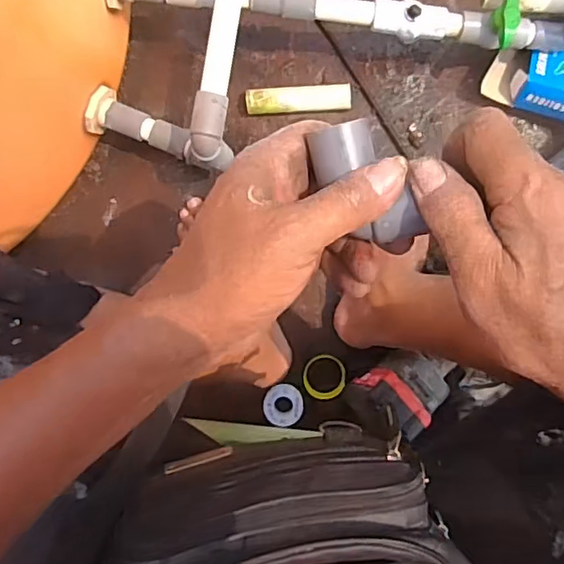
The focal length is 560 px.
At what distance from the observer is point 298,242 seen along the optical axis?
24.2 centimetres

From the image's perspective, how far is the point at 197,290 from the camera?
24.7 centimetres

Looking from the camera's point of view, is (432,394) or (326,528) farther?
(432,394)

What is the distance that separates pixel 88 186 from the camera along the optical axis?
2.472 feet

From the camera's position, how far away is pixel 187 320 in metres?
0.248

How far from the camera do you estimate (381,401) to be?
2.066 ft

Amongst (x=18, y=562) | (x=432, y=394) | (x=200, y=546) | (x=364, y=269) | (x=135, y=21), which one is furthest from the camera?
(x=135, y=21)

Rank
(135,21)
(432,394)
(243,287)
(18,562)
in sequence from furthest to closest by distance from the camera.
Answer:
(135,21)
(432,394)
(18,562)
(243,287)

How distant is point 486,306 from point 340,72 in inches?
22.33

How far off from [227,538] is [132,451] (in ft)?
0.361

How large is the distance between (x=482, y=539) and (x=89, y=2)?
61.6 centimetres

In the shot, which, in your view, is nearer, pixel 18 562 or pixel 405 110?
pixel 18 562

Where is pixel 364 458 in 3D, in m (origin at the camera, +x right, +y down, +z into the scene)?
(0.053, 0.112, 0.359)

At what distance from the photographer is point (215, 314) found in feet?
0.813

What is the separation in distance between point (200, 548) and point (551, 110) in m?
0.637

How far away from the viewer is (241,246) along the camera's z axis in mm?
245

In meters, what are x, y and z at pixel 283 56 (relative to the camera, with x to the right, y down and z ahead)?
(0.002, -0.303, 0.735)

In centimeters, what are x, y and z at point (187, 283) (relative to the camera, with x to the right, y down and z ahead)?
(-4.1, 0.0, 24.9)

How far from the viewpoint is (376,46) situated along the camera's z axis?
728mm

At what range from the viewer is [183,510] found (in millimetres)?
338

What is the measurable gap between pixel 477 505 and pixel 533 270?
0.798ft

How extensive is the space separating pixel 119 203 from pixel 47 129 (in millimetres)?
178

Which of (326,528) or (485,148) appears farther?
(326,528)
